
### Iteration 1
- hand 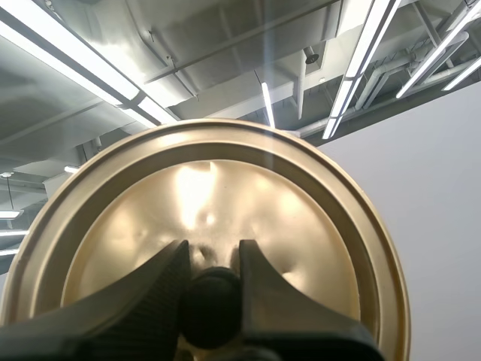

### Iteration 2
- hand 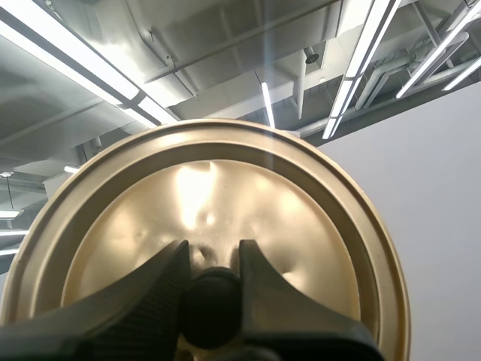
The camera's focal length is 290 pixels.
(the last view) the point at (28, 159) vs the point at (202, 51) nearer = The point at (202, 51)
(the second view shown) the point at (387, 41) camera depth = 2.9 meters
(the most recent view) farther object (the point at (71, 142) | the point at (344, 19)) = The point at (71, 142)
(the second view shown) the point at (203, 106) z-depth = 3.2 meters
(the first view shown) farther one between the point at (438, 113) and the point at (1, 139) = The point at (1, 139)
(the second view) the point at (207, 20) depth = 2.0 meters
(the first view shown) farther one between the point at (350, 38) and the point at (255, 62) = The point at (350, 38)
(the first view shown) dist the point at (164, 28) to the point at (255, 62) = 0.8 meters
